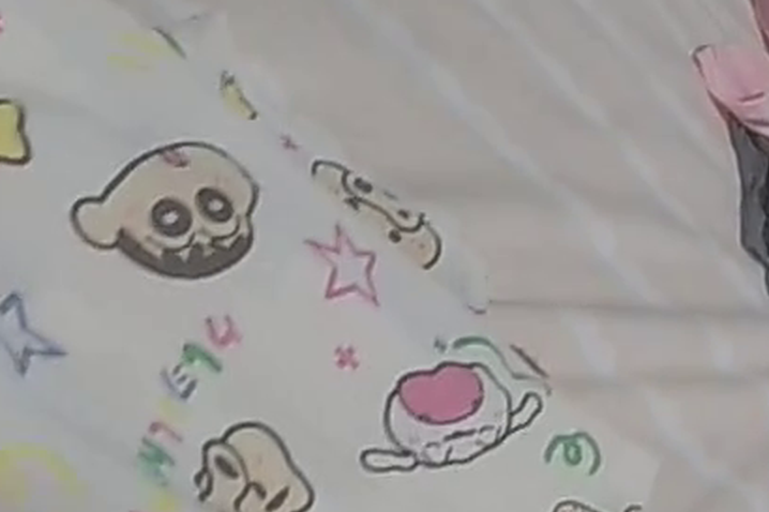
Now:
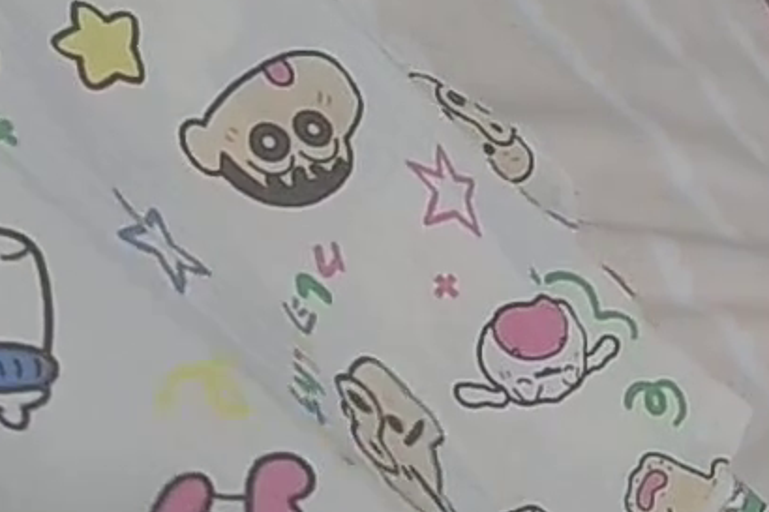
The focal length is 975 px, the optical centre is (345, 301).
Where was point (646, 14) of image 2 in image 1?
[566, 81]
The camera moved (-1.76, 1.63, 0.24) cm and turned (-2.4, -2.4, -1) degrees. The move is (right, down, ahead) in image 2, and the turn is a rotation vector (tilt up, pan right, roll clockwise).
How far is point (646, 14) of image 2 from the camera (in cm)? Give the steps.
Match in image 1: (566, 81)
Lens distortion: too large to triangulate
Depth by eye ~ 47.7 cm
